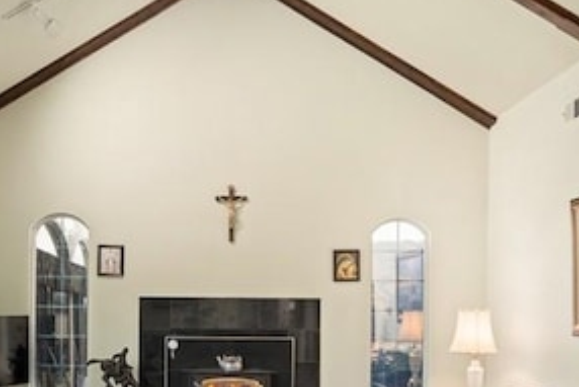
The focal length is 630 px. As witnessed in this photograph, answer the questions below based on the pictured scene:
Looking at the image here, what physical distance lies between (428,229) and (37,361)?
4.12 meters

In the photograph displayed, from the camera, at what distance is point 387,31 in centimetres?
607

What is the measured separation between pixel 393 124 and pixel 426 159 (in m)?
0.47

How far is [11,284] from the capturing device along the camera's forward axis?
599cm

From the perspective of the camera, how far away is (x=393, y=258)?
21.2ft

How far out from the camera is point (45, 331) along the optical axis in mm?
5998

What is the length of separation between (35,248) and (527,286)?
15.1 ft

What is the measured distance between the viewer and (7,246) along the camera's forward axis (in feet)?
19.8

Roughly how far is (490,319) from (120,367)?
354 cm

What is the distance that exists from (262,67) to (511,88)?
234cm

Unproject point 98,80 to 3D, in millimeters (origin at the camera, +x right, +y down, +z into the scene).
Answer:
(-1924, -1112, 6354)

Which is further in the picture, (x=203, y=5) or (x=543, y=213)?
(x=203, y=5)

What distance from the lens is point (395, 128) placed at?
6.59 m

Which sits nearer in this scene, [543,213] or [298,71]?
[543,213]

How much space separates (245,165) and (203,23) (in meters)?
1.48

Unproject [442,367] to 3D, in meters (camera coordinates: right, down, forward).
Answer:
(1.50, 1.74, 6.24)

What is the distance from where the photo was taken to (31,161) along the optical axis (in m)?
6.20

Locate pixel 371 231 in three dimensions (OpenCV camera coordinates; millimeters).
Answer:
(802, 406, 6422)

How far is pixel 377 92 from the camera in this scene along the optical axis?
6.62 meters

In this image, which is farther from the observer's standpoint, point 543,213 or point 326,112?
point 326,112

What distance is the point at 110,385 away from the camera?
5610mm
